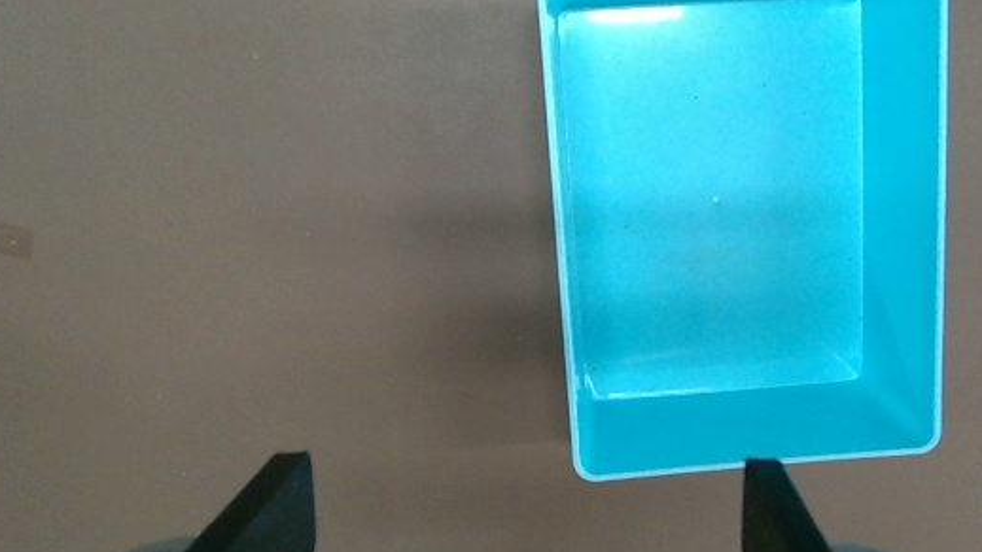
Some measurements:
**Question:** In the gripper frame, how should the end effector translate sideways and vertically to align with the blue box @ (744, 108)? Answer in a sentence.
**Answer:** Move the gripper 0.132 meters to the right and 0.091 meters up.

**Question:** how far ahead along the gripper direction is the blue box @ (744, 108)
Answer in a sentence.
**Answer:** The approach-axis offset between the TCP and the blue box @ (744, 108) is 0.383 meters.

